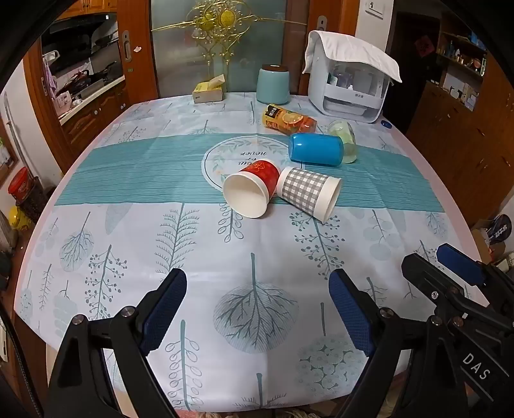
Query: Report the vector from the camera to the teal canister as three numbers in centimeters, with axes x right, y up, z backward.
Result: (5.7, 44.1, -50.7)
